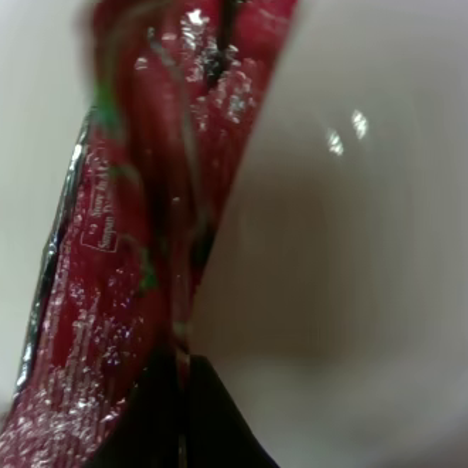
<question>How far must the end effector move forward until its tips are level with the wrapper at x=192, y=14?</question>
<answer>4.9 centimeters forward.</answer>
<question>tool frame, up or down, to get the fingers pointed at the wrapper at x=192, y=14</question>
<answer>Up.</answer>
